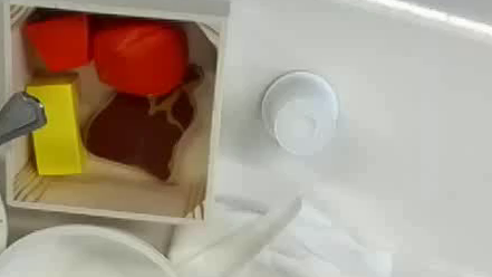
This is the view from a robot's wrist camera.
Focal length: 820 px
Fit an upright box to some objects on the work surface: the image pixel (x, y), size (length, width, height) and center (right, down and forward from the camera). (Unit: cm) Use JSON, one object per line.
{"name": "white plastic cap", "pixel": [300, 110], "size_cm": [4.6, 4.3, 3.7], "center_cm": [3.3, -1.6, 53.3]}

